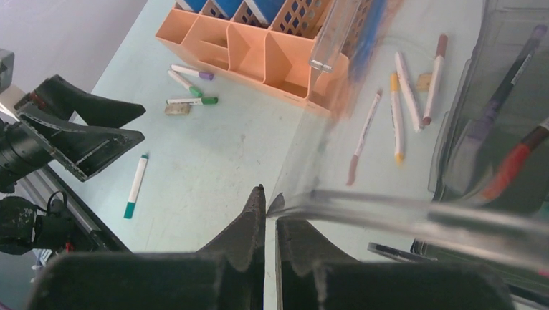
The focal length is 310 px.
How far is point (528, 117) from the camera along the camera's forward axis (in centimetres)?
33.6

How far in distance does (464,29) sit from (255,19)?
306 millimetres

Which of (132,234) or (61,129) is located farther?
(132,234)

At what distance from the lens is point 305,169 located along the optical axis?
0.441 meters

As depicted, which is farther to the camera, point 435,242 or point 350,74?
point 350,74

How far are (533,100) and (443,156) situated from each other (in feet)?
0.363

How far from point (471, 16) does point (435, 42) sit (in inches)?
2.13

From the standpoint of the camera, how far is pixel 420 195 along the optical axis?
36.2cm

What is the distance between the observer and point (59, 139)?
34.2 centimetres

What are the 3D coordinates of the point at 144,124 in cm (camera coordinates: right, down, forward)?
(-26.8, -6.2, 63.6)

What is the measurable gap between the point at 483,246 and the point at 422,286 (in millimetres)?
359

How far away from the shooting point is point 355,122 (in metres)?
0.431

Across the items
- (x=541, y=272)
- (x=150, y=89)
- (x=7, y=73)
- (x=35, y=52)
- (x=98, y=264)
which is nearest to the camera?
(x=98, y=264)

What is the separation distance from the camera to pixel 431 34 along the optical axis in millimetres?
424

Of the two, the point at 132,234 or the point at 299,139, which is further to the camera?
the point at 132,234

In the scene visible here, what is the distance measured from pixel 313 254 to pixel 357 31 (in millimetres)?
457

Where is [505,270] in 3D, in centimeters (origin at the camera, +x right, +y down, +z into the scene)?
(23.2, 11.6, 30.5)

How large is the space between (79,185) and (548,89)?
813 millimetres

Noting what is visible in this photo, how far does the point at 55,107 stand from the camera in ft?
1.289

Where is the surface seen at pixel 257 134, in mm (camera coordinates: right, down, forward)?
(-27, -33, 499)

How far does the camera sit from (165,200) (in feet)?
1.779

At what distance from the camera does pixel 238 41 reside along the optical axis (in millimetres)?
504

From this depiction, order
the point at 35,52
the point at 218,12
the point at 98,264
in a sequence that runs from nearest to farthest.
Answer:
the point at 98,264, the point at 218,12, the point at 35,52
